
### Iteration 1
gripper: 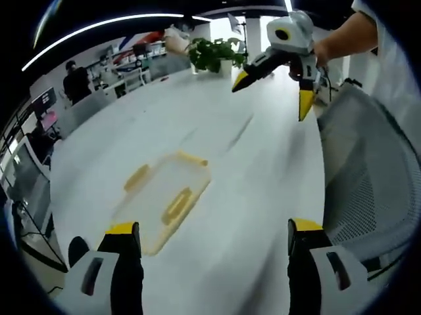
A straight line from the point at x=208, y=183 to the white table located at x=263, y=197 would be 90 mm long.
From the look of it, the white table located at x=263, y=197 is 198 mm from the camera.
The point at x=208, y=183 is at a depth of 226 mm.

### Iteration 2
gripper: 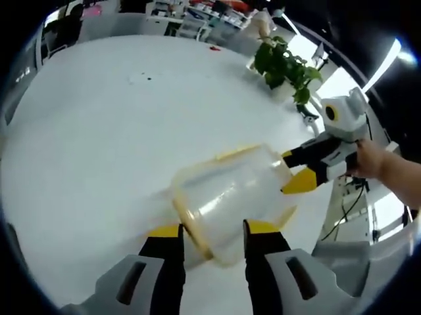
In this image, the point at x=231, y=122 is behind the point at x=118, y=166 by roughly 161 mm.
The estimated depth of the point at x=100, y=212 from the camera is 123 mm.
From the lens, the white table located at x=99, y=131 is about 171 mm away.

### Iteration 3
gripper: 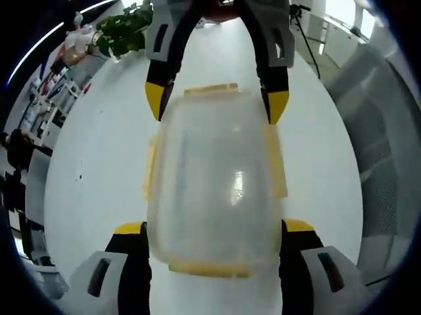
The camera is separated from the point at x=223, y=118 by 182 mm.
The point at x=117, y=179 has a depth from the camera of 206 mm.
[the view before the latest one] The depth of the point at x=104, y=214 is 126 mm.
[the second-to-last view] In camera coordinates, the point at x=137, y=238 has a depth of 133 mm.
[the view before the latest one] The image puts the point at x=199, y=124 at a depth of 275 mm.
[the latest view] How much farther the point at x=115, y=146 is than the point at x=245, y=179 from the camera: 85 mm.
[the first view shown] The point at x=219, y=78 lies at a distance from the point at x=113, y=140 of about 677 mm.
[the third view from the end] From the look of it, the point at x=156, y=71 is 2594 mm from the camera.
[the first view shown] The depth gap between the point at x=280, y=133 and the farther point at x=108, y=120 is 195 mm.
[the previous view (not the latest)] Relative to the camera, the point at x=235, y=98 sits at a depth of 407 mm.
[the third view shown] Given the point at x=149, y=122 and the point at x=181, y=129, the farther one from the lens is the point at x=149, y=122.
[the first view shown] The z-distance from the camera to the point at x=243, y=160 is 254 mm.
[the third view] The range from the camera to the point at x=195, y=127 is 187 mm.
